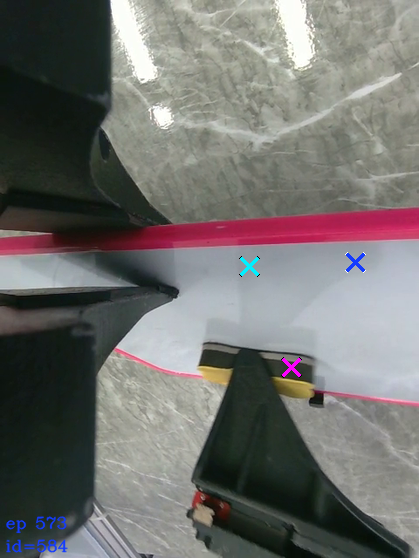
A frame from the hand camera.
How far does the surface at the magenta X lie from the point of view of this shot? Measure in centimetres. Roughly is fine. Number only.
21
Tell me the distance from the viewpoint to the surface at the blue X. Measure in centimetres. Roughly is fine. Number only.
11
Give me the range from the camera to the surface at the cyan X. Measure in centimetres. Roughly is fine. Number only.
12
